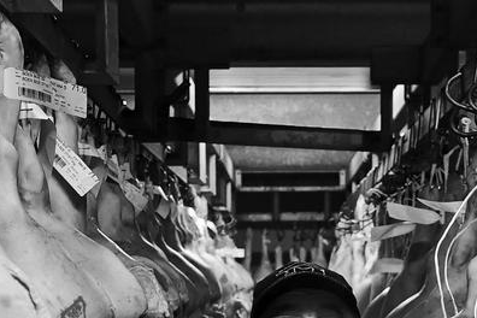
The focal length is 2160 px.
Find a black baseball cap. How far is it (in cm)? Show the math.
Position in the image: (300, 281)
Edges: (252, 296), (348, 286)
Apparent span = √((348 − 252)² + (296 − 286)²) = 97 px
Actual span ≈ 16.9 cm
Depth = focal length × actual span / apparent span = 2160 × 16.9 / 97 = 376.3 cm
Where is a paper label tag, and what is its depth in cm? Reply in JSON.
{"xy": [37, 90], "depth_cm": 308.0}
